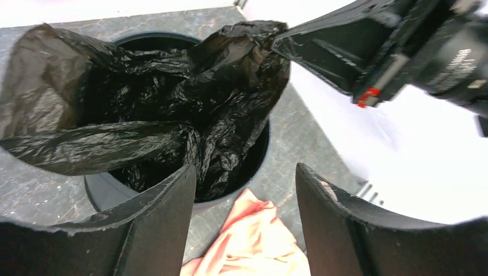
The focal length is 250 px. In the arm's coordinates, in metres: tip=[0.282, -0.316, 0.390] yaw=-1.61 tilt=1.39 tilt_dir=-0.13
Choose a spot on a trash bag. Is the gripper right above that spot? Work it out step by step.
Trash bag: pixel (80, 94)
Going straight down, the gripper lands at: (152, 236)
Gap right in the image ≈ -0.113 m
Gap up in the image ≈ 0.082 m
Image right, in the arm's axes = (cos(yaw), sin(yaw)) = (cos(-1.61), sin(-1.61)) = (-0.039, -0.999)
Image up, in the arm's axes = (-sin(yaw), cos(yaw)) = (0.999, -0.039)
Move = gap right × image right + gap up × image up = -0.113 × (-0.039, -0.999) + 0.082 × (0.999, -0.039) = (0.086, 0.110) m
New position = tip + move = (0.282, -0.316) + (0.086, 0.110) = (0.368, -0.206) m
Distance to move = √(0.086² + 0.110²) = 0.140 m
Lined up (within 0.02 m)? 0.140 ≥ 0.02, so no
